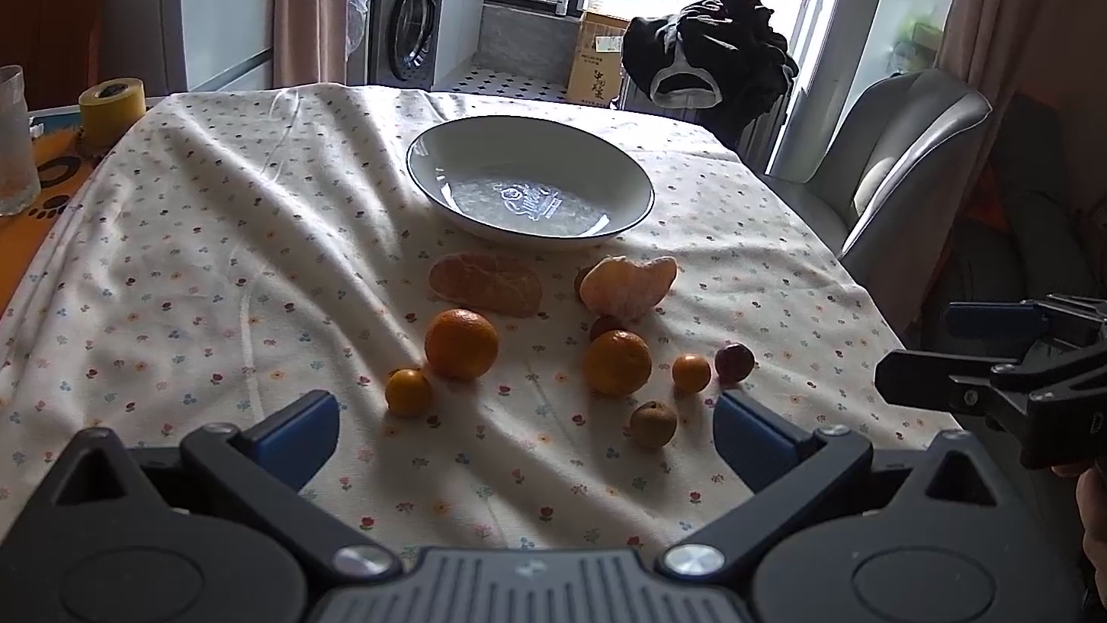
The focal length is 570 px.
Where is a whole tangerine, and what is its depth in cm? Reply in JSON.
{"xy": [460, 341], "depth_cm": 30.3}
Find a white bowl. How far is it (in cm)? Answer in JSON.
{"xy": [511, 178], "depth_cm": 51.1}
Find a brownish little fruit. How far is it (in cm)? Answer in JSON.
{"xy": [651, 426], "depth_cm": 29.7}
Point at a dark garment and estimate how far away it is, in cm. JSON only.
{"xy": [723, 34], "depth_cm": 126.1}
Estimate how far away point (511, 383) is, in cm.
33.0
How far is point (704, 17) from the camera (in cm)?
129.2
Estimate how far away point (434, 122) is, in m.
0.60
